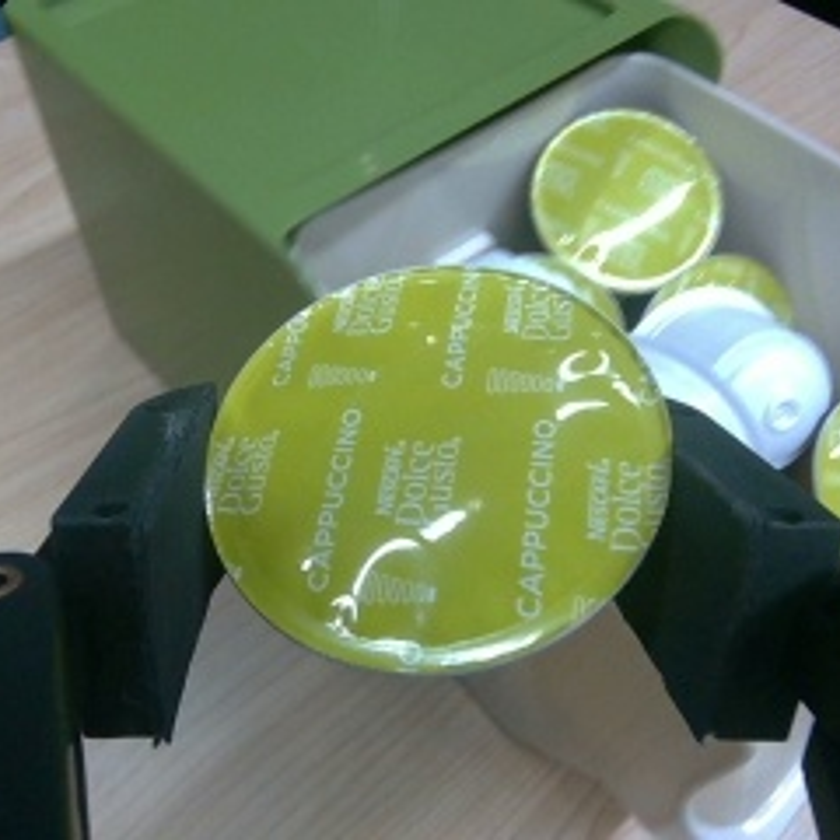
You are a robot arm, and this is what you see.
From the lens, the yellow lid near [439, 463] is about 9 centimetres away.
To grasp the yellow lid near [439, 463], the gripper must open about 5 centimetres.
